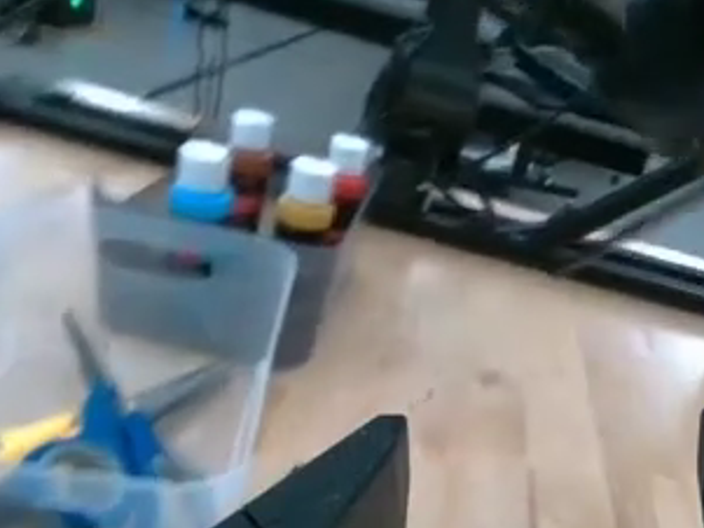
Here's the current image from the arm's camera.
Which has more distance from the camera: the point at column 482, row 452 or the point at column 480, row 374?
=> The point at column 480, row 374.
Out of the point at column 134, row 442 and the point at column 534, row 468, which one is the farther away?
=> The point at column 534, row 468.
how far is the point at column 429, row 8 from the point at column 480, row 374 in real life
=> ~0.31 m.
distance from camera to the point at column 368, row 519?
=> ~0.08 m.
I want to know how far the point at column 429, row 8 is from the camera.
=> ~0.63 m.
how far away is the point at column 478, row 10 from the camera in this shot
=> ~0.61 m.
